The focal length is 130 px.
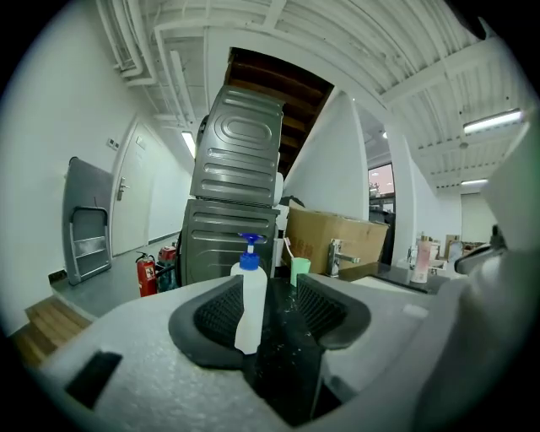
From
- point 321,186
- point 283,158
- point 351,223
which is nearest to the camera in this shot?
point 351,223

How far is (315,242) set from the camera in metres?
0.680

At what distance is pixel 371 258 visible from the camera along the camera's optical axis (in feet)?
2.266

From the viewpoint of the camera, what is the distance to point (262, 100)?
0.733 m

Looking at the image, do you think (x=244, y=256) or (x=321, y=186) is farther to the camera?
(x=321, y=186)

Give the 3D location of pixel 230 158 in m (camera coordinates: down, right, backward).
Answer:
(-0.308, -0.219, -0.667)

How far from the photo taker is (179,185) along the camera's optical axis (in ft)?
10.343

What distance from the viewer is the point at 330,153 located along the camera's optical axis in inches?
55.75

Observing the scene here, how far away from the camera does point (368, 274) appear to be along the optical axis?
0.520m

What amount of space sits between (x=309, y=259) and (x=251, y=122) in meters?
0.914

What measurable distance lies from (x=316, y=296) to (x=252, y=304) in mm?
126

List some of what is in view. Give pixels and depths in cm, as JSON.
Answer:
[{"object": "bottle", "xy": [249, 303], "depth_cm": 15.5}]

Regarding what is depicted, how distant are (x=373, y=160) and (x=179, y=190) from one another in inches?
255.11

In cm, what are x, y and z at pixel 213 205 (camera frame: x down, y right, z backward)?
(-3.9, -29.9, -63.7)

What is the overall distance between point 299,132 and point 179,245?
1.981 m

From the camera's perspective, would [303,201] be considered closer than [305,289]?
No

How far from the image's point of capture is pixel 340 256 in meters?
0.475

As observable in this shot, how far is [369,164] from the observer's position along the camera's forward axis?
382.7 cm
